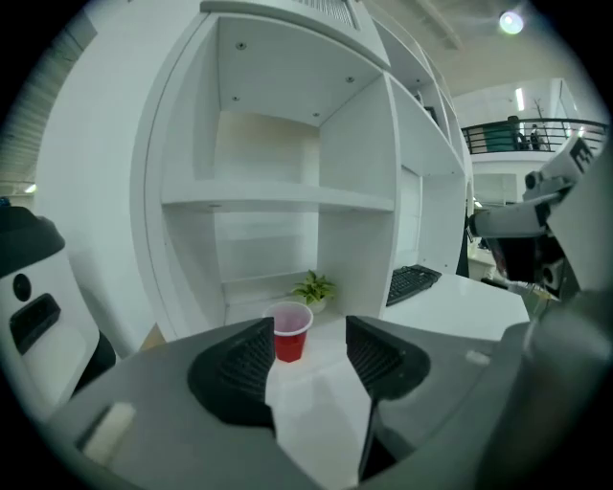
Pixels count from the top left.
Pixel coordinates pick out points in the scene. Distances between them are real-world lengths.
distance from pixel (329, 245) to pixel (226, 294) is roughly 27.8 cm
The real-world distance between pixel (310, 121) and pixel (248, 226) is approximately 32.6 cm.
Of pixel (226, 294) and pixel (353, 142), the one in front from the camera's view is pixel (353, 142).
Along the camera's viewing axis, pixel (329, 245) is 33.8 cm out.
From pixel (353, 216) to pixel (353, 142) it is 14.3 cm.
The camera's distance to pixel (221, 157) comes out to 31.7 cm.
